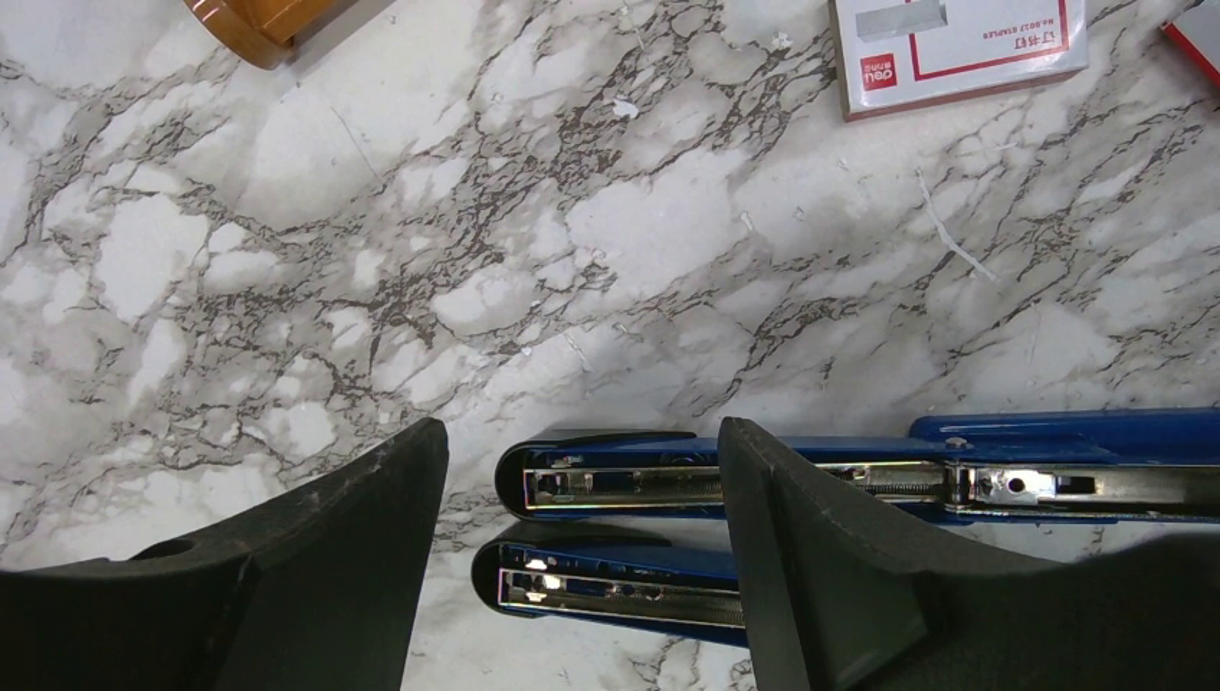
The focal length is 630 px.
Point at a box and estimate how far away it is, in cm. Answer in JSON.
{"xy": [930, 51], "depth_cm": 18.7}
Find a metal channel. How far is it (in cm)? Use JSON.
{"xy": [535, 590], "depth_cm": 20.8}
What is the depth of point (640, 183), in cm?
21.6
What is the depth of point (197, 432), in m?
0.254
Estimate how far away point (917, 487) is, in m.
0.186
